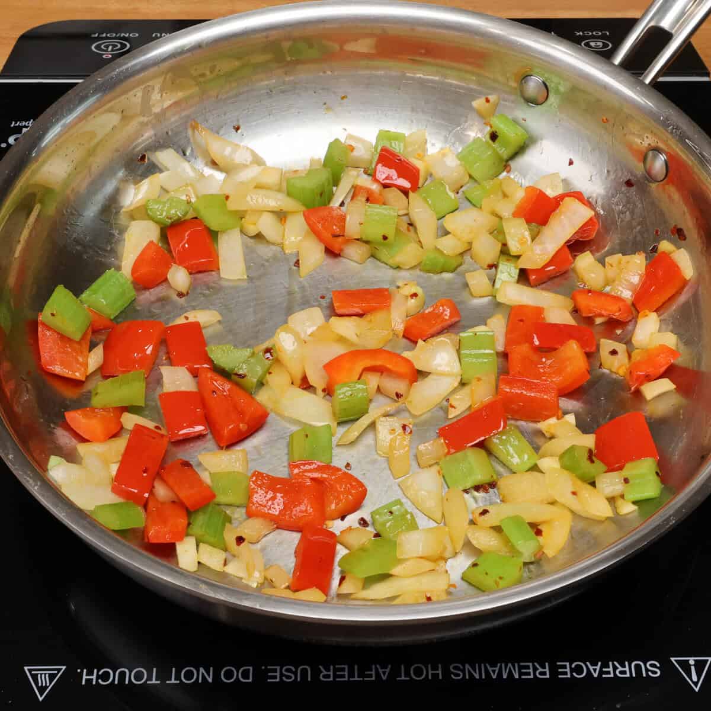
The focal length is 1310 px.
Depth of the red bell pepper piece near x=367, y=362 from the viewer?
1. 93 mm
2. 281 mm
3. 162 mm
4. 489 mm
4. 489 mm
What length does the sliced onion near x=556, y=232 have?
1. 53 mm
2. 118 mm
3. 35 mm
4. 79 mm
3. 35 mm
How far from the green celery piece near x=494, y=572 is the red bell pepper piece near x=367, y=362?
1. 98 mm
2. 46 mm
1. 98 mm
How long is the green celery piece near x=494, y=572 at its longest point?
1. 20 mm
2. 60 mm
3. 102 mm
4. 35 mm
1. 20 mm
Please work out how wide the green celery piece near x=494, y=572 is. I need it in mm.
12 mm
Of the green celery piece near x=494, y=572 and the sliced onion near x=556, y=232, which has the smaller depth?
1. the sliced onion
2. the green celery piece
2. the green celery piece
Would you mind estimating how wide the sliced onion near x=556, y=232 is, in mm?
10 mm
